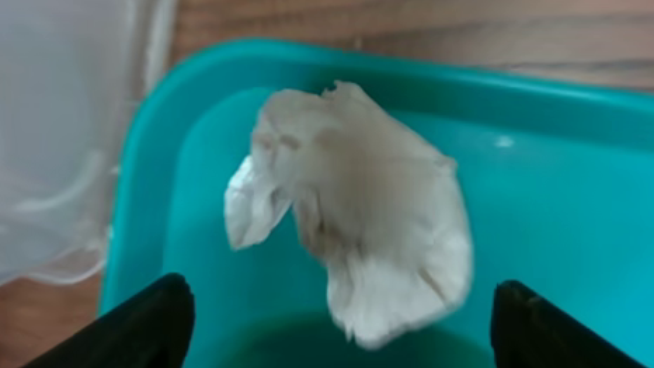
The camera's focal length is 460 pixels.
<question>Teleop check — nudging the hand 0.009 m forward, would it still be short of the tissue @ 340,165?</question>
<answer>yep</answer>
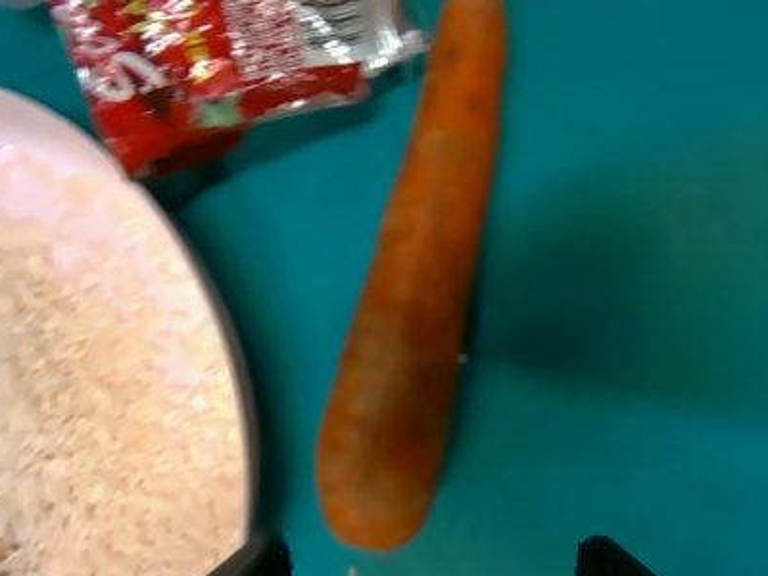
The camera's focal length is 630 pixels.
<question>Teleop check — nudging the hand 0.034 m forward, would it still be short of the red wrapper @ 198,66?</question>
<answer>yep</answer>
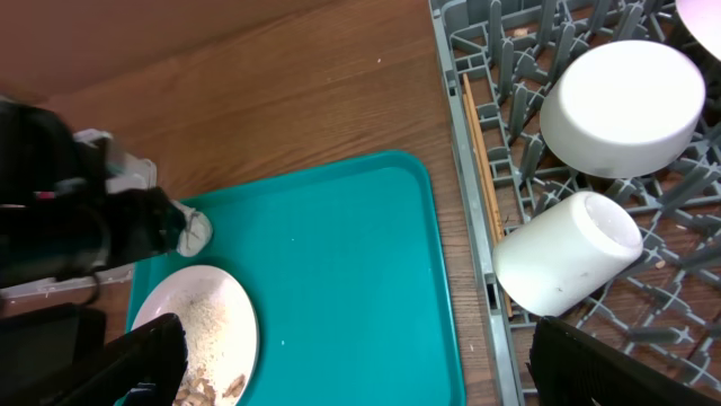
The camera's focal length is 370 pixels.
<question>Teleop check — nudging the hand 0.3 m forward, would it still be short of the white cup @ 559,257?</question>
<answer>nope</answer>
